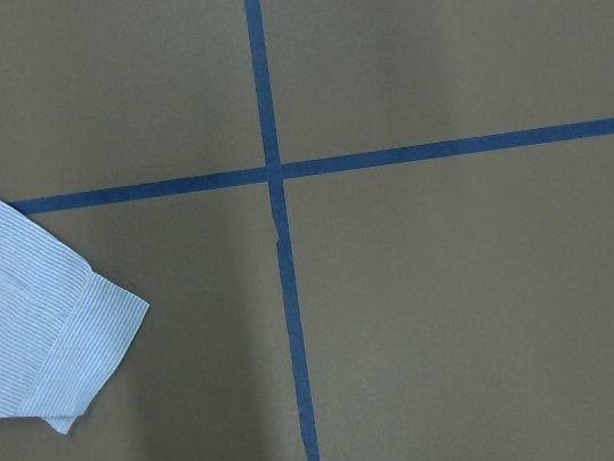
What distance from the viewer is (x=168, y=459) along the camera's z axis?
0.36 meters

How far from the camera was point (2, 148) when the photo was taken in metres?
0.35

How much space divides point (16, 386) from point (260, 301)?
175 millimetres

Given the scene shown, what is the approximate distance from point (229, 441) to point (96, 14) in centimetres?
29.6

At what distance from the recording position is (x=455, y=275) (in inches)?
13.56

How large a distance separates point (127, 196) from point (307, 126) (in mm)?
128

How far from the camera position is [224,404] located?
0.35 m

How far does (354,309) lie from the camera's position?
0.35 metres

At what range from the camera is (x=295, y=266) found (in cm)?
34.8

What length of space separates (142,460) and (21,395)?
0.303 ft

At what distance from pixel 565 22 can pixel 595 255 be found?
151 mm

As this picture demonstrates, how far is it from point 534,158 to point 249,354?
0.23 m

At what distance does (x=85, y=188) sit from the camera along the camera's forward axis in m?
0.35

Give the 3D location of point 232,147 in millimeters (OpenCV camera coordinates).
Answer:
(-49, -54, 346)

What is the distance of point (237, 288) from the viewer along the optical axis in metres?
0.35

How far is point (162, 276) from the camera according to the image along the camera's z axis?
35.2 cm

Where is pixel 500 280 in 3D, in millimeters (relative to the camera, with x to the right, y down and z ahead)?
(126, 32, 343)

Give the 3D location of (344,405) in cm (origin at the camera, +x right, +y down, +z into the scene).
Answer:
(2.4, 11.6, 35.1)
